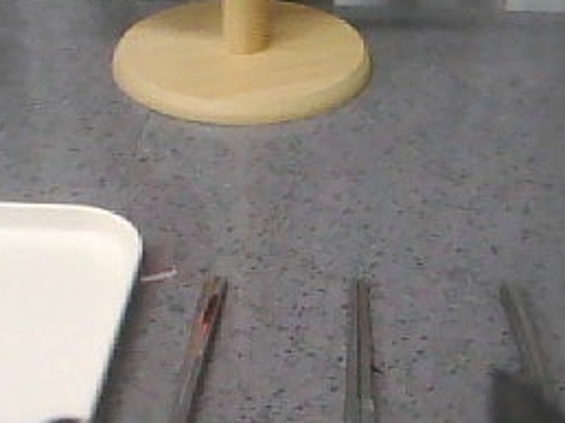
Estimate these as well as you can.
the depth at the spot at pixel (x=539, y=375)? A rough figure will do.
about 402 mm
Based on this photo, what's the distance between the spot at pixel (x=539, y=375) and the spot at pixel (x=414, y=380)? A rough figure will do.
about 46 mm
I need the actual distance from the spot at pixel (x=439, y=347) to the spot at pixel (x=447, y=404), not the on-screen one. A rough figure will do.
about 31 mm
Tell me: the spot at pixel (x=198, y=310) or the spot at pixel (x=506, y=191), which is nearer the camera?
the spot at pixel (x=198, y=310)
